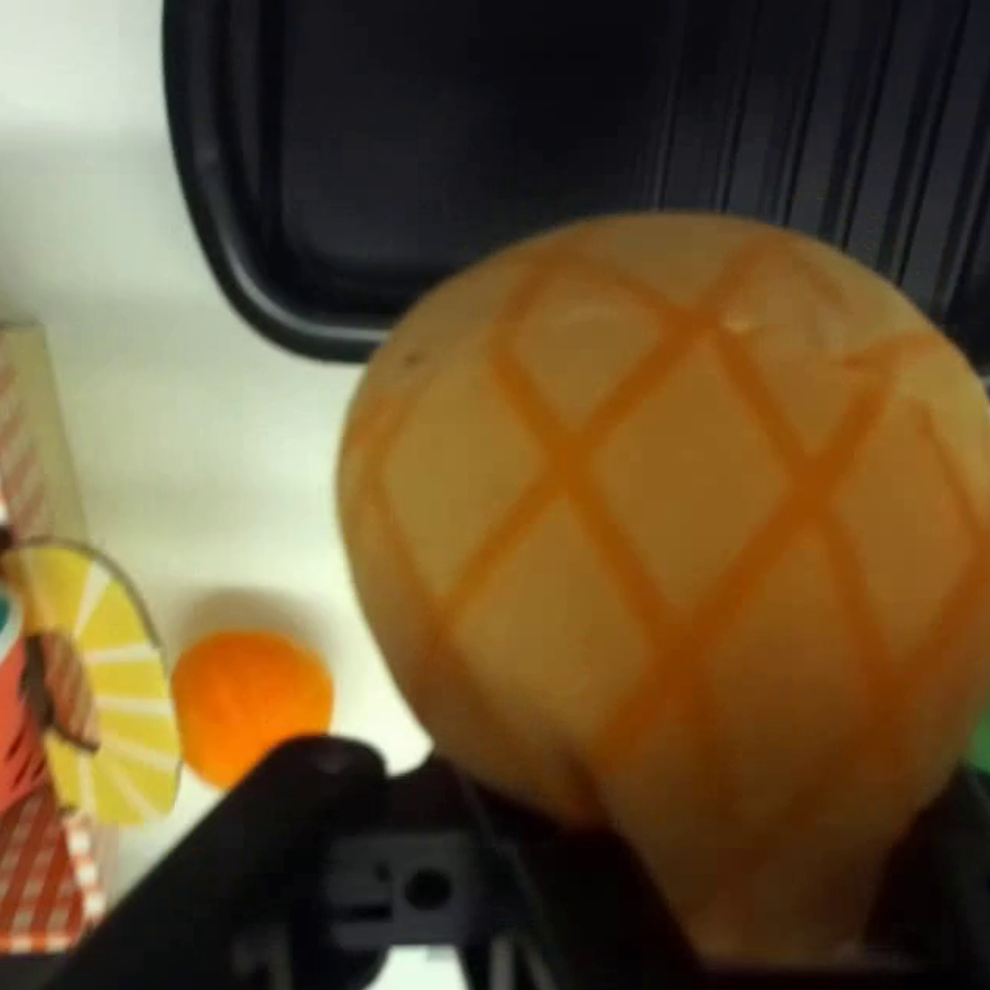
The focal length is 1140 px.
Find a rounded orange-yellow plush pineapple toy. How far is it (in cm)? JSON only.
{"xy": [677, 501], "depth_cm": 9.8}
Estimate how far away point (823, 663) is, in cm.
9.8
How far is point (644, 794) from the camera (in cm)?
10.0
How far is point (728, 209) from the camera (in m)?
0.318
